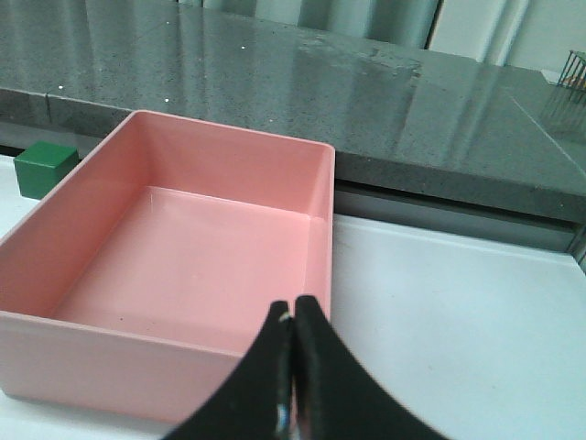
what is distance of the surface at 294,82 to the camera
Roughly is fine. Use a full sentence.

Along the camera's viewing axis, the surface at 294,82 is 73 cm out.

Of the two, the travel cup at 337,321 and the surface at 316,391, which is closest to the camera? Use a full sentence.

I can't find the travel cup in this picture.

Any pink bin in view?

Yes.

